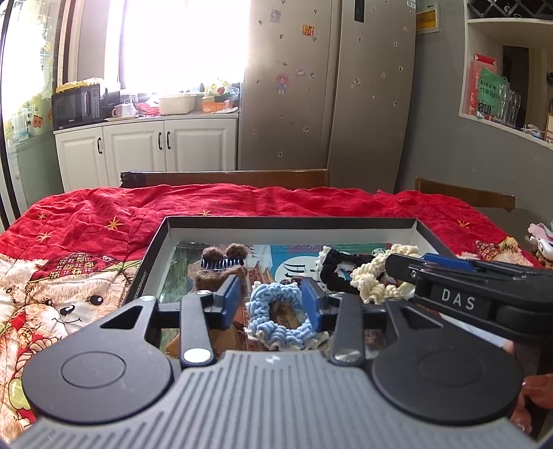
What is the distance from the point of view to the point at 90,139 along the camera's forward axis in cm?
133.6

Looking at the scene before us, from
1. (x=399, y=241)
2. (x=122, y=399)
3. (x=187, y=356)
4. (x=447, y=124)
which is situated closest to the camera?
(x=122, y=399)

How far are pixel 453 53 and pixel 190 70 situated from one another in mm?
1750

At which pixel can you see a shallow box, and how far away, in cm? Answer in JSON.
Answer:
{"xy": [290, 224], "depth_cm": 29.0}

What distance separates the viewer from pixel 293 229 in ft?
0.956

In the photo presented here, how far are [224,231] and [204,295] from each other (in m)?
0.182

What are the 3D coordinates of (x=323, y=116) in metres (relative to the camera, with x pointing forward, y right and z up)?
(1.173, 0.241, 0.504)

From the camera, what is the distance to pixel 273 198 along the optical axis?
41.9 cm

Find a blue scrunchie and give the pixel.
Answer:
(276, 316)

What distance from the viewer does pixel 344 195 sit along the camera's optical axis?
1.454 ft

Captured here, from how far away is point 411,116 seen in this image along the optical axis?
1265 mm

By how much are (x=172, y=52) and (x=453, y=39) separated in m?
1.878

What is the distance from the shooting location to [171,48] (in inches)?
60.60

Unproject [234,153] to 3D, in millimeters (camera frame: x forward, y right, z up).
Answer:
(1551, -243, 408)

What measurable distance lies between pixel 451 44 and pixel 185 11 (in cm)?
182.4

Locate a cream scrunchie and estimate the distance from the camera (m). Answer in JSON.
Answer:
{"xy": [371, 280], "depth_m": 0.186}

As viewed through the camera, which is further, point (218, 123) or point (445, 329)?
point (218, 123)

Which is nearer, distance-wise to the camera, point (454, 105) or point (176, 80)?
point (454, 105)

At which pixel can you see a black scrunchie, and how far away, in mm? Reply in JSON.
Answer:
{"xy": [337, 273], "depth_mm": 230}

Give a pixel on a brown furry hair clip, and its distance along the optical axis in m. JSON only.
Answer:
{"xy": [221, 266], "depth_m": 0.214}

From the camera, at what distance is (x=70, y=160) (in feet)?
4.488

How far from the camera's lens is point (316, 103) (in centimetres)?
113.8
